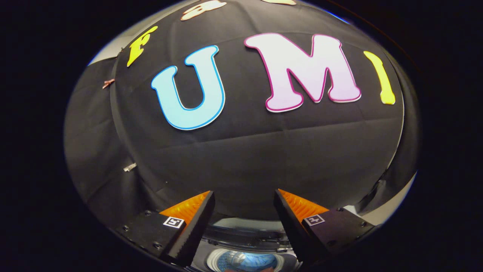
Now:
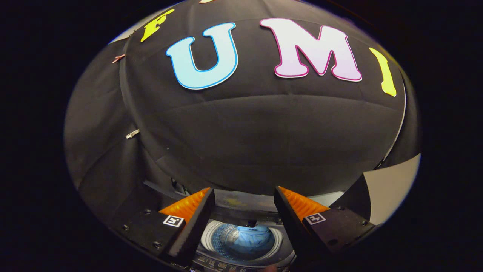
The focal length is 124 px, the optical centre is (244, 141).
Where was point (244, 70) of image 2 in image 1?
[232, 107]
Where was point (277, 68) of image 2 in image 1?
[268, 102]
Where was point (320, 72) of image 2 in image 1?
[316, 99]
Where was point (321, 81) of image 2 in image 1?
[317, 108]
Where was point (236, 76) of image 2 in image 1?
[224, 114]
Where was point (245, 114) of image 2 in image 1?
[240, 154]
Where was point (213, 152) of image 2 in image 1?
[211, 190]
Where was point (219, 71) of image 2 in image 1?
[207, 110]
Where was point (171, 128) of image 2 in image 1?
[167, 165]
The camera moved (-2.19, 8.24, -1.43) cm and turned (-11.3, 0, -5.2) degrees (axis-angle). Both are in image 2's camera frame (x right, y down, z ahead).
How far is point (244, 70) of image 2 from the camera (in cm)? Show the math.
In image 1: (232, 107)
Lens distortion: too large to triangulate
Estimated depth ≈ 36.9 cm
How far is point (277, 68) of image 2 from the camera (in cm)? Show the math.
In image 1: (268, 102)
Lens distortion: too large to triangulate
Estimated depth ≈ 34.1 cm
